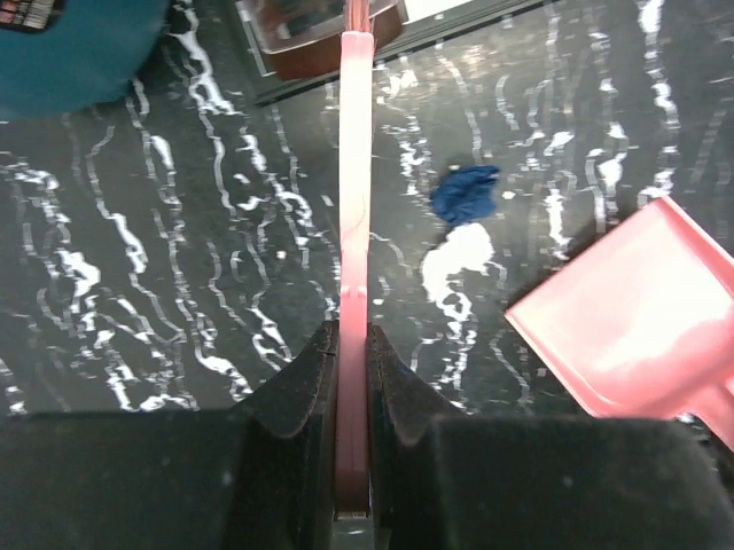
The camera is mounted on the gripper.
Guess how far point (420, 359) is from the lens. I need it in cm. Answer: Point (420, 359) sits about 40.3 centimeters away.
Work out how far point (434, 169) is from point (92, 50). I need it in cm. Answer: I get 23.4 centimeters.
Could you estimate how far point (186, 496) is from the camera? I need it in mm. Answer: Approximately 30 millimeters.
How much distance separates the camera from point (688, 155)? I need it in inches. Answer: The depth is 13.5 inches.
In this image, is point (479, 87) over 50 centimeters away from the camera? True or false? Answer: false
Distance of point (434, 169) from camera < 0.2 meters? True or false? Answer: false
